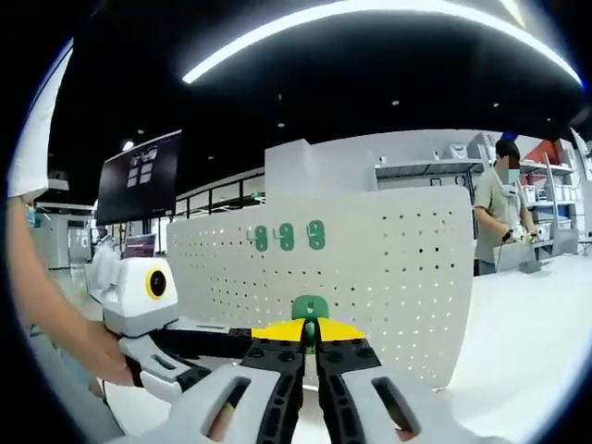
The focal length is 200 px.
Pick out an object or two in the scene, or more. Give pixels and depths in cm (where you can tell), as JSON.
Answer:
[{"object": "person", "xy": [504, 217]}, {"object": "pegboard", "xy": [388, 277], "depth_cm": 26.0}, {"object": "wall screen", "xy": [143, 176], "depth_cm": 58.8}]

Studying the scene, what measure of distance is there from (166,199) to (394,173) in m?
2.379

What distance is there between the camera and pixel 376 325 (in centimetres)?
26.3

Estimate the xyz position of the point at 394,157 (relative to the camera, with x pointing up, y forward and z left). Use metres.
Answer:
(0.990, 2.485, -1.264)

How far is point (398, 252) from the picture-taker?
25.6cm

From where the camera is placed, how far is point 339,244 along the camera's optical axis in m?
0.289

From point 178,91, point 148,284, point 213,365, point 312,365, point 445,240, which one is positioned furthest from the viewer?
point 178,91

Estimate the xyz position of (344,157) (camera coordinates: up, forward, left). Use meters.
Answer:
(1.039, 2.783, -0.575)

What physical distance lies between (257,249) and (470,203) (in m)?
0.363

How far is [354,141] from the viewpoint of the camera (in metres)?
2.735

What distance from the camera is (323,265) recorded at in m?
0.298

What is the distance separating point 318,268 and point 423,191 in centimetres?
19.8

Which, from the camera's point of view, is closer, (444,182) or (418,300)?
(418,300)

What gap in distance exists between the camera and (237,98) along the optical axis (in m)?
2.028

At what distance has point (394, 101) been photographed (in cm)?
196.7

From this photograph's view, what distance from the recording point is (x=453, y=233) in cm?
22.5

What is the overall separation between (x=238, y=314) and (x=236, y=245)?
14.6cm

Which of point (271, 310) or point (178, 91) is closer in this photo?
point (271, 310)
